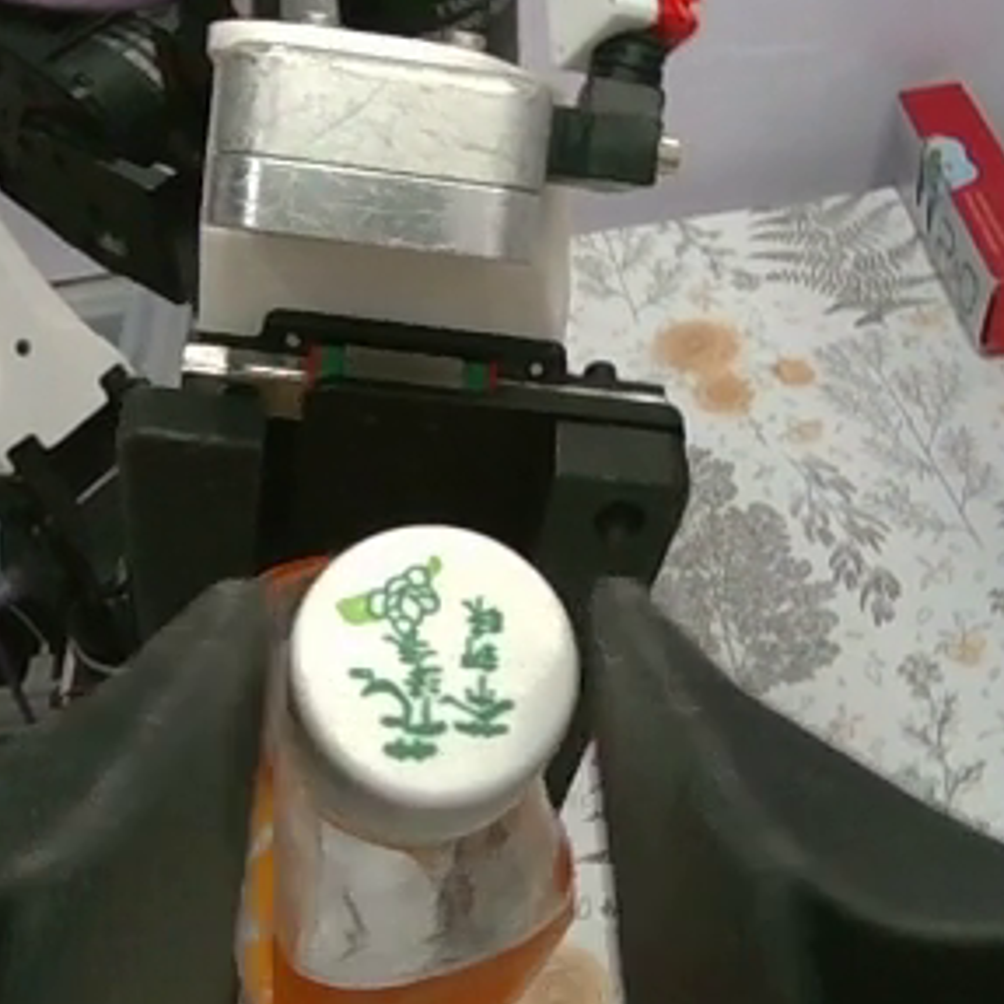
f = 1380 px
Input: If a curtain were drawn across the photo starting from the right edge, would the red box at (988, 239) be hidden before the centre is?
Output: Yes.
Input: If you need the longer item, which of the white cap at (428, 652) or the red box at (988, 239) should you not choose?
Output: The white cap.
